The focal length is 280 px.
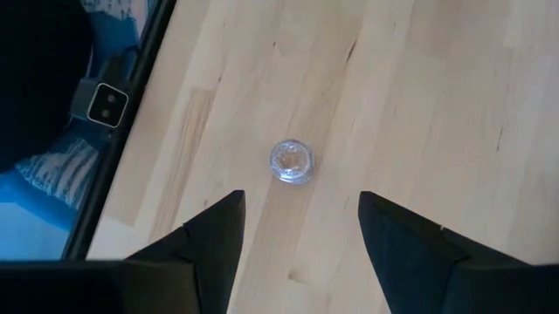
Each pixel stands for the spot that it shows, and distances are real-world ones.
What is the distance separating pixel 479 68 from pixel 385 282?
297mm

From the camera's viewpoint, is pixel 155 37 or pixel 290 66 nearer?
pixel 290 66

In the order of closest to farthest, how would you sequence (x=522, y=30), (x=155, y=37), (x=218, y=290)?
(x=218, y=290) < (x=522, y=30) < (x=155, y=37)

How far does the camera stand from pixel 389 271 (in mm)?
84

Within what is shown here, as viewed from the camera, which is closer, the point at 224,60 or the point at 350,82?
the point at 350,82

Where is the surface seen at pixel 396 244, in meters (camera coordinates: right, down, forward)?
(0.033, 0.025, 0.080)

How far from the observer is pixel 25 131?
54.5cm

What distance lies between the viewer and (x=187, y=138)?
13.18 inches

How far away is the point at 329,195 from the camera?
11.75 inches

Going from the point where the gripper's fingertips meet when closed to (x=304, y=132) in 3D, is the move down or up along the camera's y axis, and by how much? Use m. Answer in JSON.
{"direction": "up", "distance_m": 0.045}

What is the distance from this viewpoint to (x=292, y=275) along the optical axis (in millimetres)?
294

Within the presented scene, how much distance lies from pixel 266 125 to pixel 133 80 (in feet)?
0.594

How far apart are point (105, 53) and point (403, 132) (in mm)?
624

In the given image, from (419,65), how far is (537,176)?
154 millimetres

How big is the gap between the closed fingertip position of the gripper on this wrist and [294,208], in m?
0.198

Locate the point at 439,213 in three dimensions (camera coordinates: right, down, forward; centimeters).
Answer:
(16.0, 5.7, 27.8)

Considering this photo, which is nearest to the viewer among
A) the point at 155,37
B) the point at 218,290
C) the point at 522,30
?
the point at 218,290

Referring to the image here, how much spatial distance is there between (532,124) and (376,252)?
290 millimetres

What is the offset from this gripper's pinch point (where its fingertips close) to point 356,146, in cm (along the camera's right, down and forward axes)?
(7.3, -2.8, 19.1)

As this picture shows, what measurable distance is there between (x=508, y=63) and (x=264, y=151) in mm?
267

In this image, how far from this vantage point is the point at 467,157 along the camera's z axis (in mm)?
281

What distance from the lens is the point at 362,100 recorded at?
0.305 metres

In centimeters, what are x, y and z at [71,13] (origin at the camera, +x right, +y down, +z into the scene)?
(-43.0, -29.7, 58.6)

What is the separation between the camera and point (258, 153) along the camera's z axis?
0.317 meters

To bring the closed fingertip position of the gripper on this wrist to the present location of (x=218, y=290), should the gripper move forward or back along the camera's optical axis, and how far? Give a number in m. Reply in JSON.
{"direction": "back", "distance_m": 0.034}

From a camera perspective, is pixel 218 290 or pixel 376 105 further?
pixel 376 105

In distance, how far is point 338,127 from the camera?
30.6 centimetres
